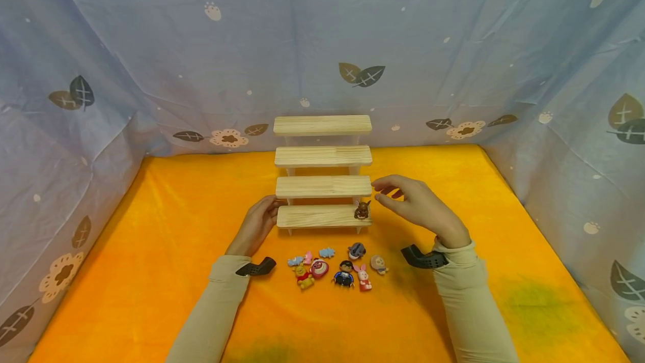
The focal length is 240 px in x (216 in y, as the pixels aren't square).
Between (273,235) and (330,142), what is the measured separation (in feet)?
1.026

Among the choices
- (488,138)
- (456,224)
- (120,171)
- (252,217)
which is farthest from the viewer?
(488,138)

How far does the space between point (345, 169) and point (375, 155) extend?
101 millimetres

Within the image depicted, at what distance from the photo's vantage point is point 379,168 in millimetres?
657

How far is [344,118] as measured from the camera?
49.4 centimetres

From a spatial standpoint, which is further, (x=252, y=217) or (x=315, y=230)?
(x=315, y=230)

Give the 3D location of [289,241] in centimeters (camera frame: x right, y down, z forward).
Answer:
(-7.2, 14.6, 51.9)

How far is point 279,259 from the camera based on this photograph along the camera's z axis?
0.491 m

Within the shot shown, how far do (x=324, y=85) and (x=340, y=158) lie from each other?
0.171 meters

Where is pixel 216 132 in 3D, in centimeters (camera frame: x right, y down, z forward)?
(-25.8, -13.3, 57.8)

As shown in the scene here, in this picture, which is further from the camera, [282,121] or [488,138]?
[488,138]

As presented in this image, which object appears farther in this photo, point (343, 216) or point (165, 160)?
point (165, 160)

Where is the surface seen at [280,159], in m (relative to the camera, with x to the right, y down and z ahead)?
(-0.087, -0.050, 0.484)

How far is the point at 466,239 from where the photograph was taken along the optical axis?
0.347 m

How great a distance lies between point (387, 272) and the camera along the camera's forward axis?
481 millimetres

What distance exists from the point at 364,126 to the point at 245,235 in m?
0.339

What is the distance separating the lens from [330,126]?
0.488 meters

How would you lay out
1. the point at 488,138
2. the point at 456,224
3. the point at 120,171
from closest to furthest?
the point at 456,224 → the point at 120,171 → the point at 488,138

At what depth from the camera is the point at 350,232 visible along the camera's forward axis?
1.760ft

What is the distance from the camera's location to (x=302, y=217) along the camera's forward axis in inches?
19.40

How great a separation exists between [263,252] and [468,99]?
1.910 ft

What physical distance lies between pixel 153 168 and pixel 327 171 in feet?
1.584

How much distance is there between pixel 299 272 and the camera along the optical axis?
46.3 cm
